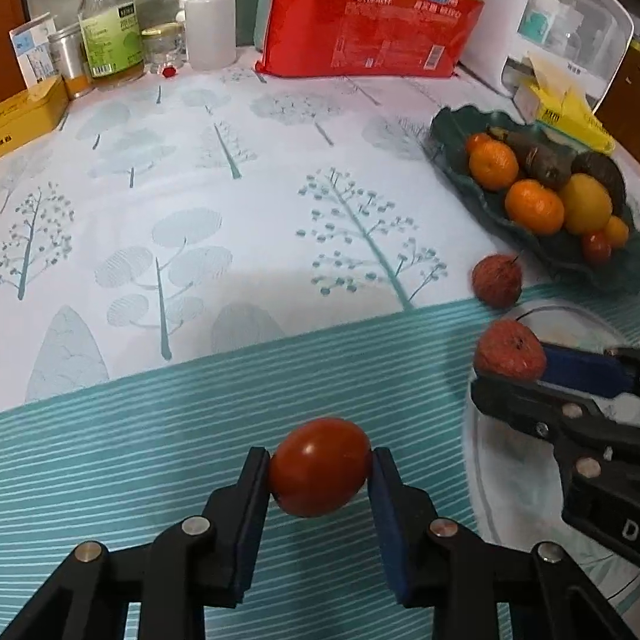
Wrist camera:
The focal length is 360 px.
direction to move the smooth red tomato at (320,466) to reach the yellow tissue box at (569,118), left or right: right
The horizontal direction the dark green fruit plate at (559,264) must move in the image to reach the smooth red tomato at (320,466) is left.
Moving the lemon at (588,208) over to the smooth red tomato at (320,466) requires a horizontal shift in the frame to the left.
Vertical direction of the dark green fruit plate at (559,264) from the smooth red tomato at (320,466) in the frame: up
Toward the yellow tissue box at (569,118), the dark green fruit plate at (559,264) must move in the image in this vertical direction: up.
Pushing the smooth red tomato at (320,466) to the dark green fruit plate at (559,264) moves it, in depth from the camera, farther
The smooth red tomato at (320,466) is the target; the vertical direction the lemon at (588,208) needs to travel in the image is down.
